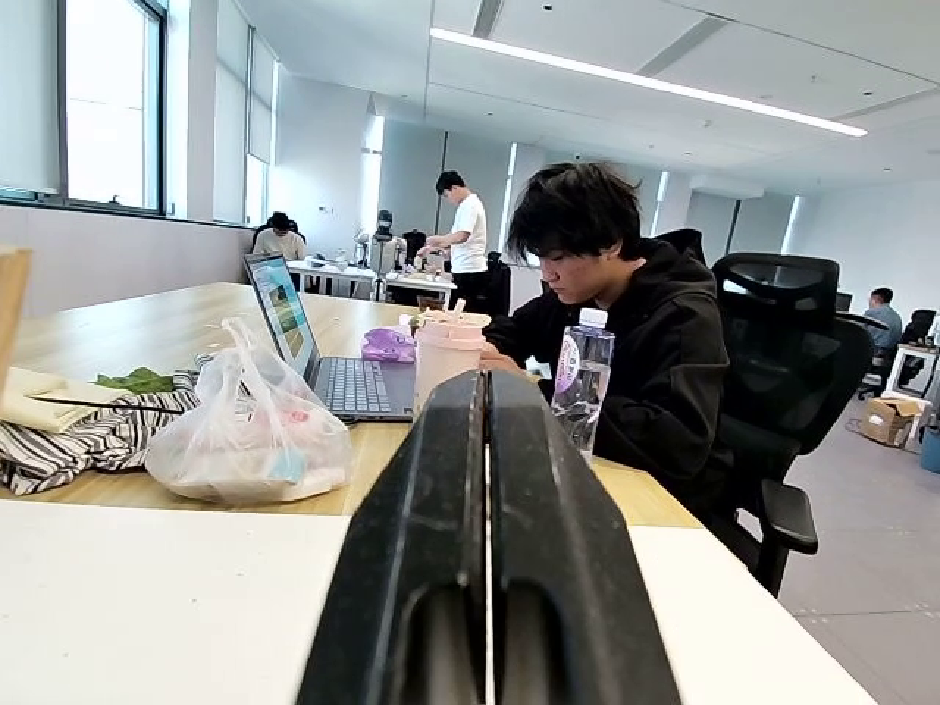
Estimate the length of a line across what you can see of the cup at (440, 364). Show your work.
Physical span ≈ 7.9 cm
Opposite edges: (417, 364), (478, 366)
Span in the image = √((478 − 417)² + (366 − 364)²) = 61 px
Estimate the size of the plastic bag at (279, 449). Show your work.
Physical span ≈ 16.6 cm
Opposite edges: (201, 402), (338, 485)
Span in the image = √((338 − 201)² + (485 − 402)²) = 160 px
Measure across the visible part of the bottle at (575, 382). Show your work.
Physical span ≈ 6.2 cm
Opposite edges: (555, 378), (605, 388)
Span in the image = √((605 − 555)² + (388 − 378)²) = 51 px
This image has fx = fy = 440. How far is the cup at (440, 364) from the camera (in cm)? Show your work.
Depth = focal length × physical span ÷ span in the image = 440 × 7.9 ÷ 61 = 57.0 cm
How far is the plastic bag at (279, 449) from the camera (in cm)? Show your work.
Depth = focal length × physical span ÷ span in the image = 440 × 16.6 ÷ 160 = 45.7 cm
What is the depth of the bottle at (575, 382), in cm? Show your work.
Depth = focal length × physical span ÷ span in the image = 440 × 6.2 ÷ 51 = 53.5 cm
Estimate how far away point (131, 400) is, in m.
0.565
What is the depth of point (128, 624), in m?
0.281
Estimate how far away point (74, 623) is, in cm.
27.4
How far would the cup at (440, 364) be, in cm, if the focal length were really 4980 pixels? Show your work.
Depth = focal length × physical span ÷ span in the image = 4980 × 7.9 ÷ 61 = 645.0 cm
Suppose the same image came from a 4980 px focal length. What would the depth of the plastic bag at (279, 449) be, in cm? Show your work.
Depth = focal length × physical span ÷ span in the image = 4980 × 16.6 ÷ 160 = 516.7 cm
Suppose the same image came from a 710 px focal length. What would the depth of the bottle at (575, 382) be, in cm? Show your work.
Depth = focal length × physical span ÷ span in the image = 710 × 6.2 ÷ 51 = 86.3 cm
